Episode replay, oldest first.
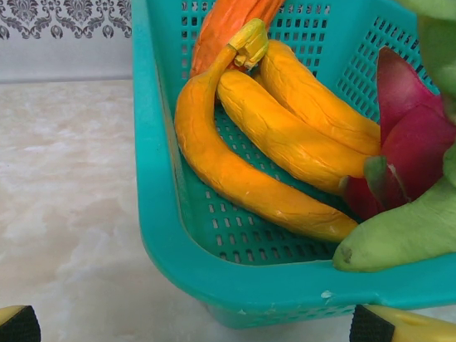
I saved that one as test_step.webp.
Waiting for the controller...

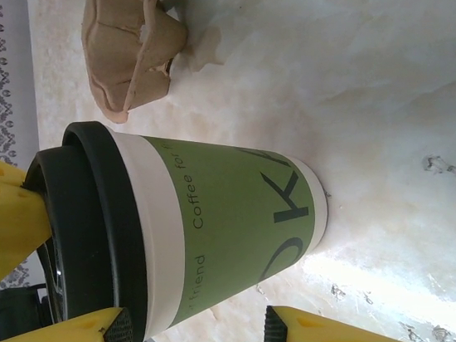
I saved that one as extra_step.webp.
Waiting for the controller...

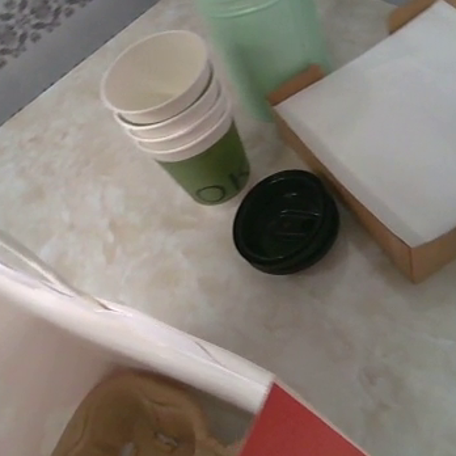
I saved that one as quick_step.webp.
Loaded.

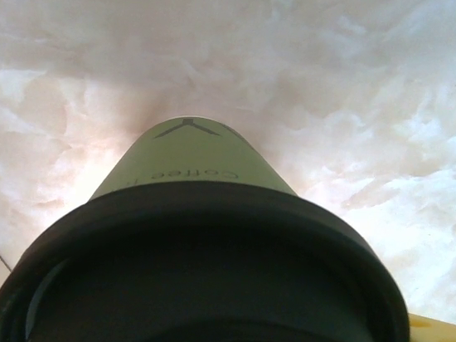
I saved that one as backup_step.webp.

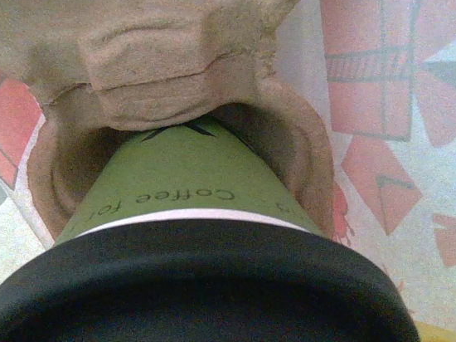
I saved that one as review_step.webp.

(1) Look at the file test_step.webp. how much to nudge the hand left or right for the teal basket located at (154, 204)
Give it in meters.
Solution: 0.014 m to the left
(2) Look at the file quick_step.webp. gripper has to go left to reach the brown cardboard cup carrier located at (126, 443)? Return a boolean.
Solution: true
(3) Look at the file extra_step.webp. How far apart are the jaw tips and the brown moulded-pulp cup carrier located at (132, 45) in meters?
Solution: about 0.259 m
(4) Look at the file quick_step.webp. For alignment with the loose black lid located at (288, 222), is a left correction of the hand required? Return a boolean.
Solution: false
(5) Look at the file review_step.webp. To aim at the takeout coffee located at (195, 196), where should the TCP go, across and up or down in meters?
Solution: 0.001 m to the left / 0.045 m up
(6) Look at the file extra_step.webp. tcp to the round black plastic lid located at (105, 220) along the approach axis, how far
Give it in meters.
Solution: about 0.009 m
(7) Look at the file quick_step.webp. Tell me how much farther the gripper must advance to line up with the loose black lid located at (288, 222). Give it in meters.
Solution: about 0.310 m
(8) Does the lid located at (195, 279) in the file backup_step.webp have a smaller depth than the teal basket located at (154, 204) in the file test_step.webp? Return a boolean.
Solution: true
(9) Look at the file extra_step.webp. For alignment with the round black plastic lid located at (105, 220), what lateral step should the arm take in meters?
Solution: 0.025 m to the left
